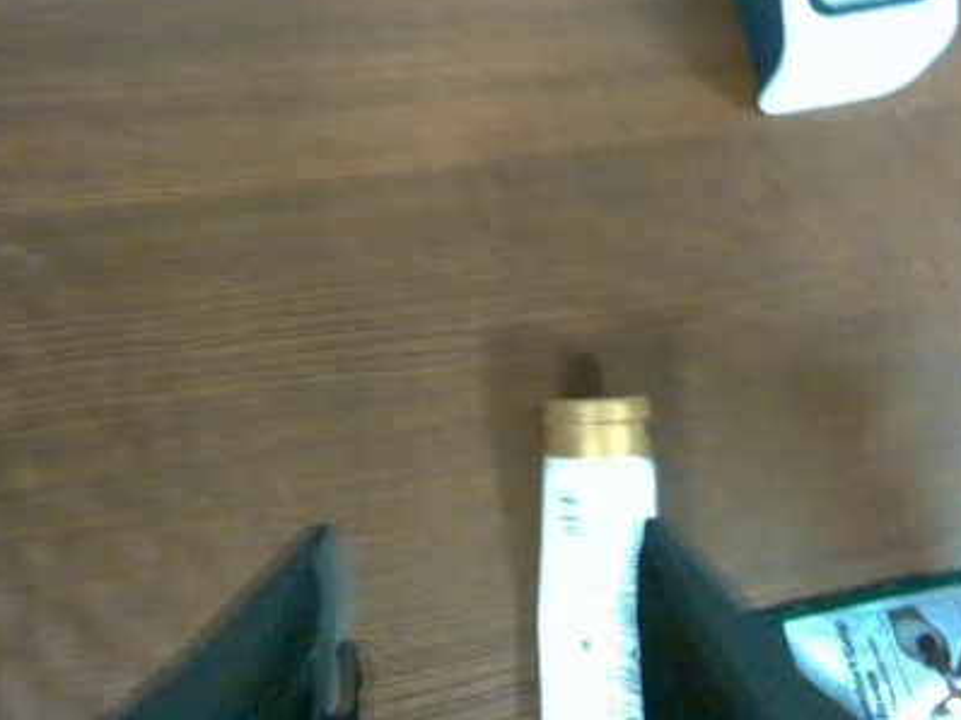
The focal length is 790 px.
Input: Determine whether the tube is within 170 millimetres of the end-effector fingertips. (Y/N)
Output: N
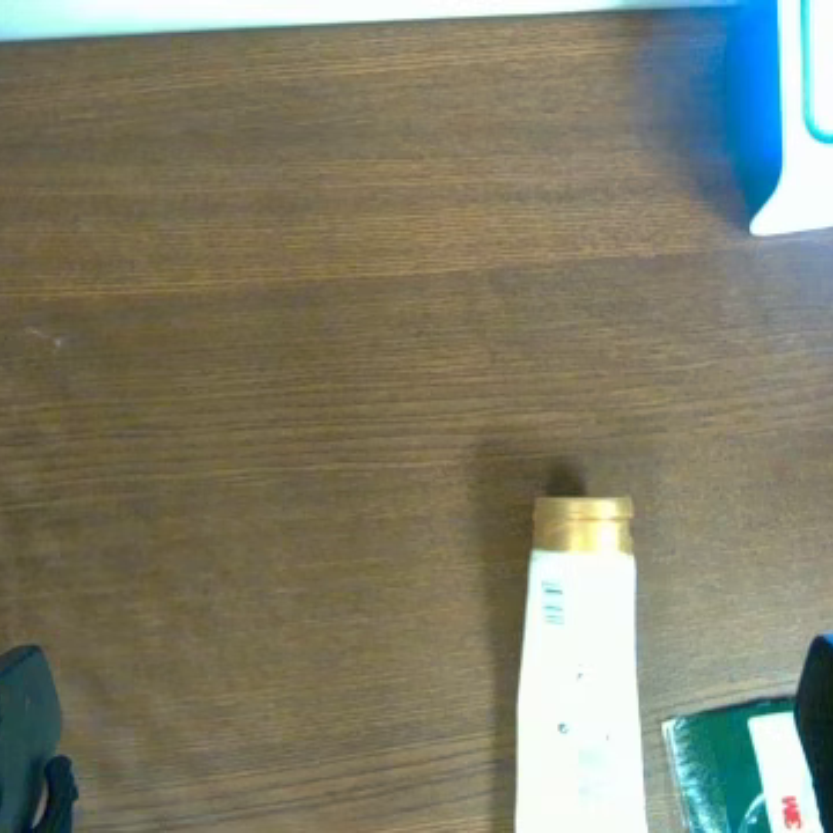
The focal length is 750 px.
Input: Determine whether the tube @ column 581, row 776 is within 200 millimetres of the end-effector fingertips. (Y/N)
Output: N
